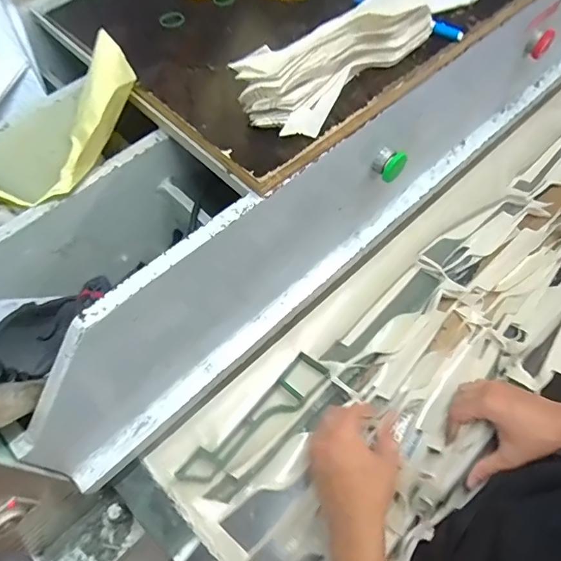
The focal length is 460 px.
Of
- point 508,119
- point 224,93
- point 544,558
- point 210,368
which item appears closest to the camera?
point 544,558

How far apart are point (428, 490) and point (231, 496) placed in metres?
0.230

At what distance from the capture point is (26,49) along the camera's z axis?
1.976ft

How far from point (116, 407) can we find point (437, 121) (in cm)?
103.5

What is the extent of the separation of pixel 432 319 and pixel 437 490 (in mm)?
232

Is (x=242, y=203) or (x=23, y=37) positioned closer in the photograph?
(x=242, y=203)

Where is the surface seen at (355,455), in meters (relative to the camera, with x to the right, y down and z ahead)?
(0.072, 0.168, 0.427)

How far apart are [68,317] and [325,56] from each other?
39.1cm

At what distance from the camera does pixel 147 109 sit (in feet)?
1.629

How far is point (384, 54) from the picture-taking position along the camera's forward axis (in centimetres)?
45.9

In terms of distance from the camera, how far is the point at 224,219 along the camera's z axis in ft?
1.328

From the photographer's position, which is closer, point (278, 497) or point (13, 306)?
point (13, 306)

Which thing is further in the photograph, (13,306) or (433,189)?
(433,189)

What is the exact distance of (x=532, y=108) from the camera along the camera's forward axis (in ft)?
2.570

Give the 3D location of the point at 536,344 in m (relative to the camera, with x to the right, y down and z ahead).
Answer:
(0.336, 0.085, 0.580)

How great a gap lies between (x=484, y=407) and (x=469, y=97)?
860 mm

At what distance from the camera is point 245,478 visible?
21.64 inches

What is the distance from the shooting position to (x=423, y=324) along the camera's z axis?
631mm

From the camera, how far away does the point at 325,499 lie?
0.435 m

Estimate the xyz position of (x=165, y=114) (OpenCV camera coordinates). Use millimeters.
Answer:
(-117, -169, 475)

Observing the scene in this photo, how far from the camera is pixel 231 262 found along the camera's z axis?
0.692m

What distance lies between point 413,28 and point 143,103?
0.290 meters

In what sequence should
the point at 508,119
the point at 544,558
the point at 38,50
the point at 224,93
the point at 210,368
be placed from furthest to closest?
the point at 508,119
the point at 38,50
the point at 210,368
the point at 224,93
the point at 544,558
